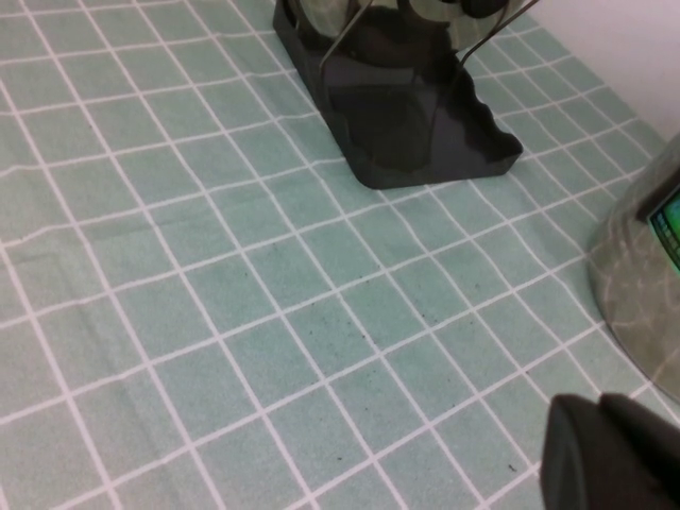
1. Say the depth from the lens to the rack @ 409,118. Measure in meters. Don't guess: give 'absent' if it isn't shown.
0.511 meters
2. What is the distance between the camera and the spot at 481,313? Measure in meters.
0.413 meters
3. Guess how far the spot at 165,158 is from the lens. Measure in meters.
0.413 meters
